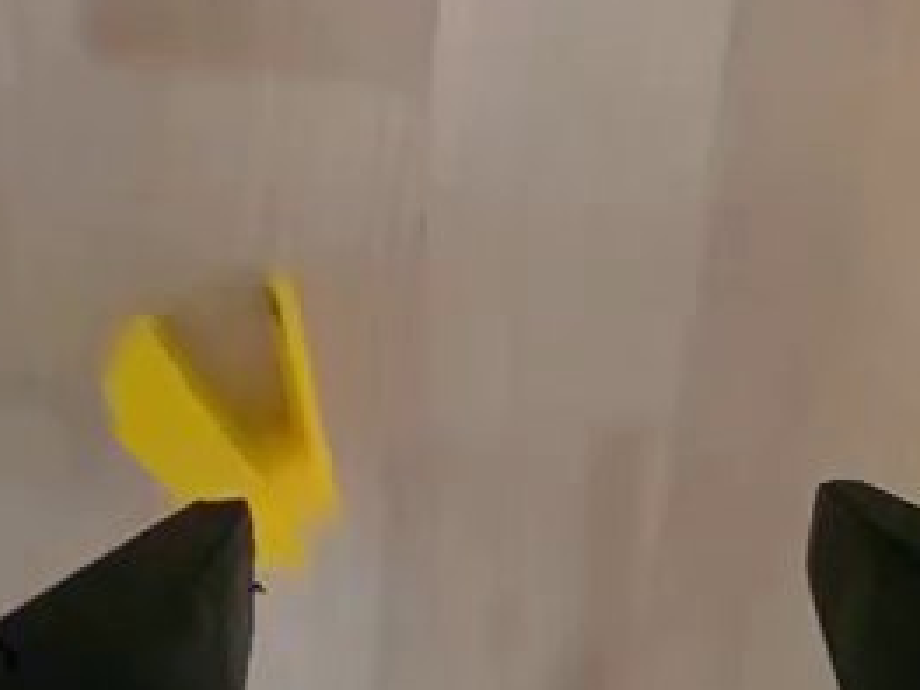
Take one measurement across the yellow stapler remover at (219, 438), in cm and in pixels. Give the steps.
Actual size: about 2.6 cm
Edges: (142, 458), (319, 414)
Apparent size = sqrt((319 - 142)^2 + (458 - 414)^2) = 182 px
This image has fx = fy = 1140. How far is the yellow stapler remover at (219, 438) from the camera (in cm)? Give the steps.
Distance = focal length * actual size / apparent size = 1140 * 2.6 / 182 = 16.3 cm
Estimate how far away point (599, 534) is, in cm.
18.7
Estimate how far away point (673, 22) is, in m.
0.170
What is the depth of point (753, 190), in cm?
18.0
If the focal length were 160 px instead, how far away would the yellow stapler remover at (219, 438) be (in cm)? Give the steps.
Distance = focal length * actual size / apparent size = 160 * 2.6 / 182 = 2.3 cm
